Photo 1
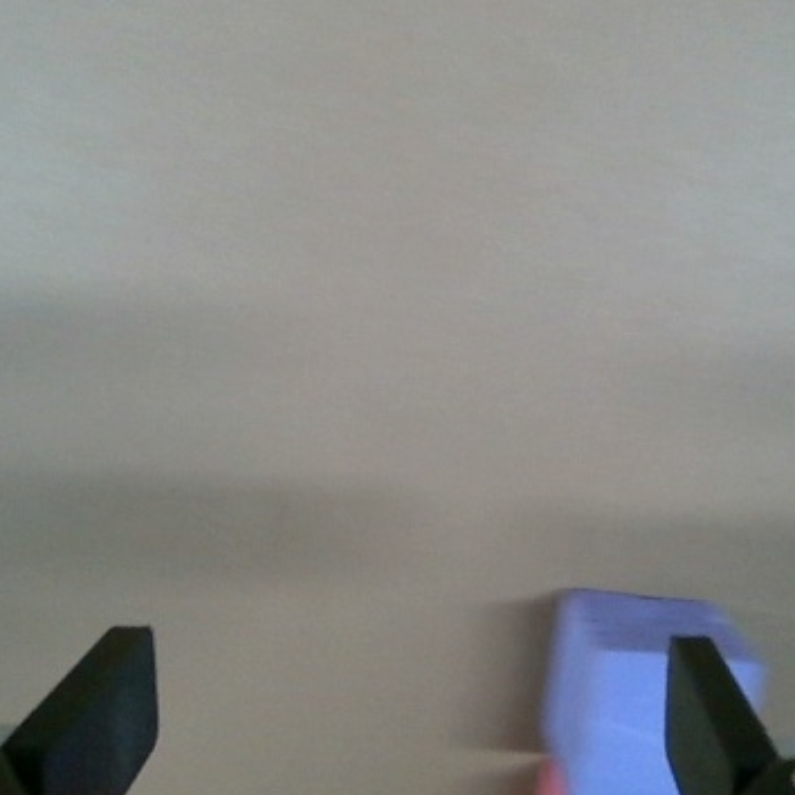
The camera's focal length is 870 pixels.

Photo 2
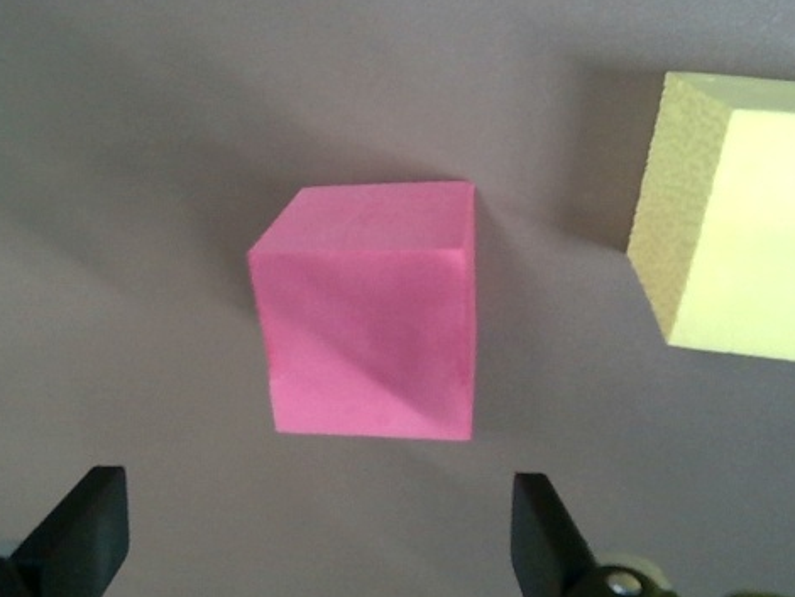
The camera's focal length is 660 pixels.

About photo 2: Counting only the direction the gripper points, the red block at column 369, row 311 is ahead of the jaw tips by 1.5cm.
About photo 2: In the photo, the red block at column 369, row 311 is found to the right of the gripper.
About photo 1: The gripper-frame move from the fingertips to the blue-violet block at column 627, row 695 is 6.4cm right, 6.5cm down and 12.4cm forward.
